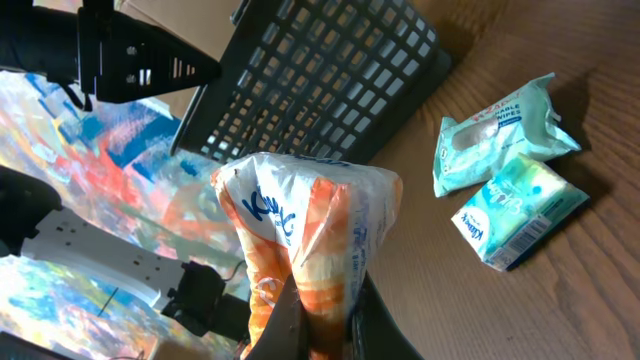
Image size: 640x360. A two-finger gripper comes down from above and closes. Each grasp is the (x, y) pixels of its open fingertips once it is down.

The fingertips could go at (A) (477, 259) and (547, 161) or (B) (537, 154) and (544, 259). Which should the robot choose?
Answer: A

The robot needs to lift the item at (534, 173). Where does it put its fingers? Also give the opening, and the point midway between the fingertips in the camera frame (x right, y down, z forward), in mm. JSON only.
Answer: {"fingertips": [[473, 253], [567, 168]], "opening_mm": 89, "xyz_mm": [150, 26, 240]}

